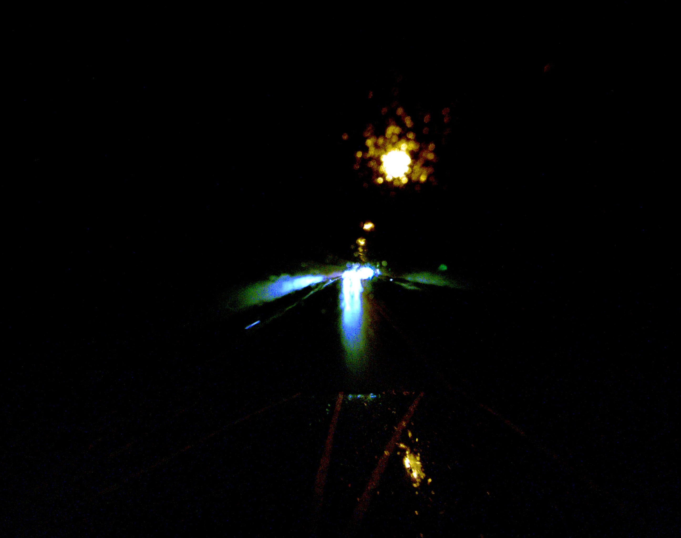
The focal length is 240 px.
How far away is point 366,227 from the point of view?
64.0 ft

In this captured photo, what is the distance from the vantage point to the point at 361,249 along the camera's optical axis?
42289 mm

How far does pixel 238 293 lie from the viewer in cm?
838

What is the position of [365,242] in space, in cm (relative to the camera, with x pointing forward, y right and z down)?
(3065, 296, -375)

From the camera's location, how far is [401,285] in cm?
2249

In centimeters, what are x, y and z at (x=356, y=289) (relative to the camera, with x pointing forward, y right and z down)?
(1903, 119, 144)

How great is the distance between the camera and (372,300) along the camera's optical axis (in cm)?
1244

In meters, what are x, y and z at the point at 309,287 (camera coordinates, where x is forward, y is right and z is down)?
(21.06, -2.87, 1.38)

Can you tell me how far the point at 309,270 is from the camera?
23.6m

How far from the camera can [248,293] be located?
29.7 ft

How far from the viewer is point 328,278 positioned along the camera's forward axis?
3657cm

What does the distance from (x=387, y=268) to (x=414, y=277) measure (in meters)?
22.4

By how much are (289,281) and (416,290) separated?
29.5 feet

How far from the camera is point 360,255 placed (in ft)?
195
